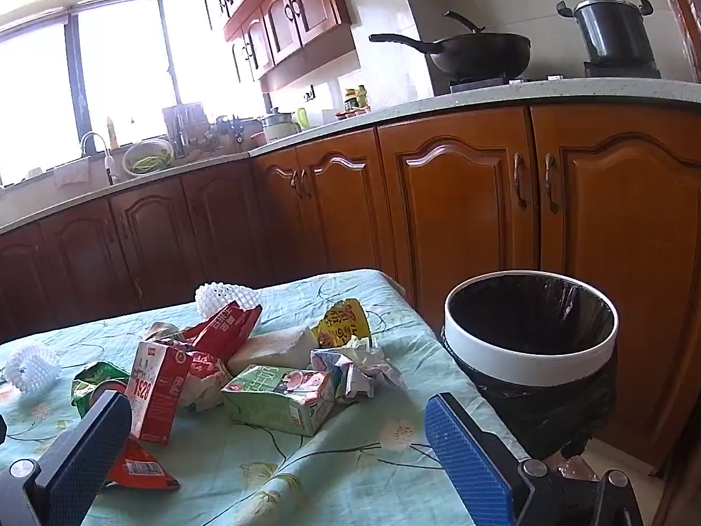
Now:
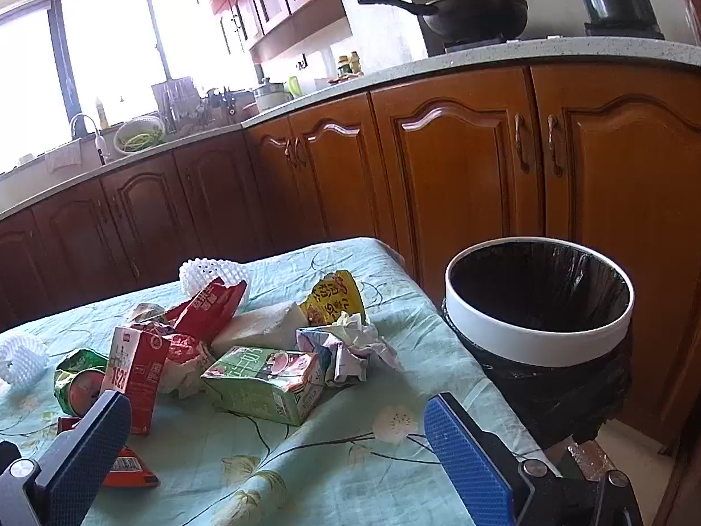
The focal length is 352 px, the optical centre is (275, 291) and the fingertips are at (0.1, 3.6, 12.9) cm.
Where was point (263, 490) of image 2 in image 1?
[282, 490]
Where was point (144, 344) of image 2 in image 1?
[169, 359]
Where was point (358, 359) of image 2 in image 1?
[367, 377]
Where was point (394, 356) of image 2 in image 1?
[398, 376]
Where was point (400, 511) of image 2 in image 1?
[405, 509]
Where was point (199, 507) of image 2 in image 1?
[221, 507]
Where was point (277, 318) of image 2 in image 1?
[292, 340]
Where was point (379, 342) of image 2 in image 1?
[384, 363]
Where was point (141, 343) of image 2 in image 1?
[167, 357]
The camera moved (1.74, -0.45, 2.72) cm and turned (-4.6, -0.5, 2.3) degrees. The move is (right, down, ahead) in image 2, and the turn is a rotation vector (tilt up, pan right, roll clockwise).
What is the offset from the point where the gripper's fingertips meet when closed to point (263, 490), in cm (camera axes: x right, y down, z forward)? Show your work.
In image 1: (282, 490)
Lens distortion: noticeable, but triangulation still works here
With the camera's turn undone = (282, 490) rotated by (4.6, 0.5, -2.3) degrees = (292, 454)
Parallax in y = 454 − 490 = -36 px
Pixels from centre = 454 − 291 = 163 px
Depth = (focal length × move down − pixels from centre × move ahead) ÷ parallax = (352 × (-0.45) − 163 × 2.72) ÷ (-36) = (-158.4 − 443.36) ÷ (-36) = -601.76 ÷ (-36) = 16.7 cm
Right of the camera ≈ -0.7 cm
Down from the camera ≈ 10.6 cm
Offset = (right, down, depth) − fingertips = (-0.7, 10.6, 16.7) − (0.1, 3.6, 12.9) = (-0.8, 7.0, 3.8) cm
Would closing now pinch that exact spot? no
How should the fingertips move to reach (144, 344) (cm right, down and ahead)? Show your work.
In image 1: (169, 359)
Lens distortion: too large to triangulate
Depth ≈ 25.1 cm
Right of the camera ≈ -10.0 cm
Down from the camera ≈ 4.0 cm
Offset = (right, down, depth) − fingertips = (-10.0, 4.0, 25.1) − (0.1, 3.6, 12.9) = (-10.1, 0.4, 12.2) cm
Would closing now pinch that exact spot? no
